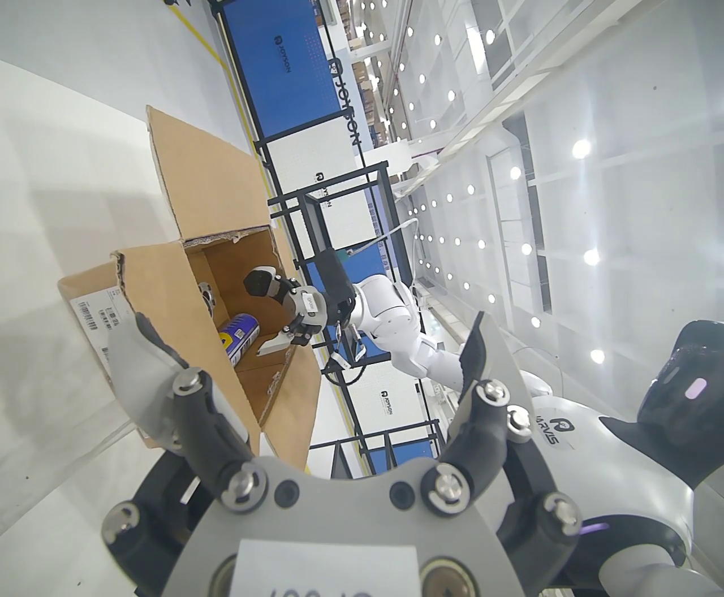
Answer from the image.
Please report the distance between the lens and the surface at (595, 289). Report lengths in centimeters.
Approx. 358.2 cm.
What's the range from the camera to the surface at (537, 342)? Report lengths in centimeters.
Approx. 472.5 cm.
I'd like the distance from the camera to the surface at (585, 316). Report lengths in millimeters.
Approx. 3822 mm.
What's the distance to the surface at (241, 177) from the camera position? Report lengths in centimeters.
Approx. 41.1 cm.
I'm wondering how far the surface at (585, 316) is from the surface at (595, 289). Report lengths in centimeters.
Approx. 46.0 cm.
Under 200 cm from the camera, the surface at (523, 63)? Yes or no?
No.
